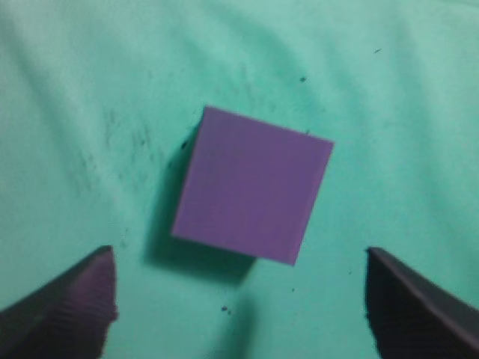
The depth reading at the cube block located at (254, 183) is 5.9 inches.
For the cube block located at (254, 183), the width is 2.1 inches.
